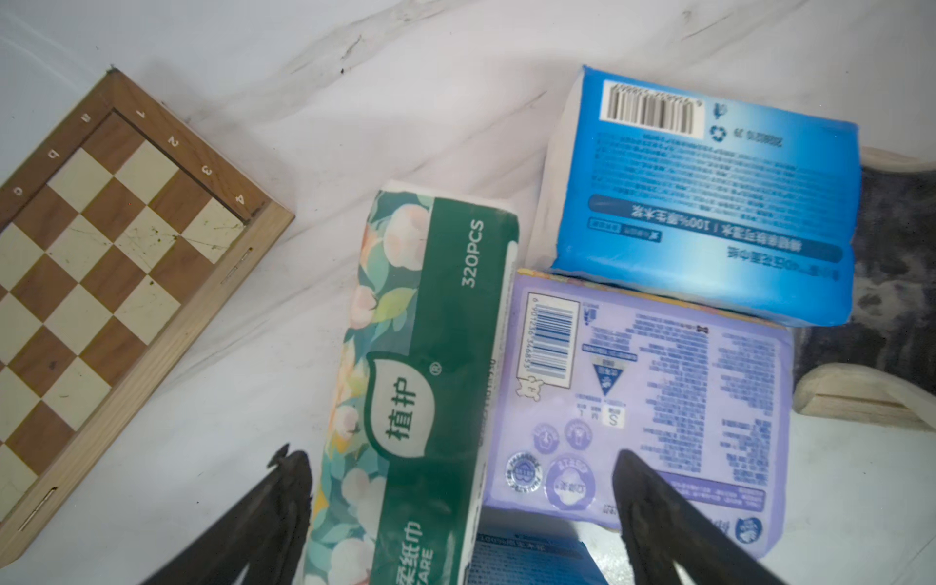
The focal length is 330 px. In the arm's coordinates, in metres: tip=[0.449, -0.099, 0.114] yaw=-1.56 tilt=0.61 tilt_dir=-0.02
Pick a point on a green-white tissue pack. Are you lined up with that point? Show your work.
Green-white tissue pack: at (419, 354)
Where the gripper would land if it went straight down: (463, 456)
Offset right in the image ~ -0.015 m
Offset up in the image ~ 0.030 m
Image right, in the arm's axes = (cos(yaw), sin(yaw)) = (cos(-1.56), sin(-1.56)) = (0.011, -1.000)
Image up, in the arm's axes = (-sin(yaw), cos(yaw)) = (1.000, 0.011)
Move = offset right * image right + offset up * image up = -0.015 * (0.011, -1.000) + 0.030 * (1.000, 0.011) = (0.030, 0.015) m
New position = tip + move = (0.449, -0.099) + (0.030, 0.015) = (0.479, -0.084) m
Distance to move = sqrt(0.030**2 + 0.015**2) = 0.034 m
Lined up (within 0.02 m)? 0.034 >= 0.02, so no
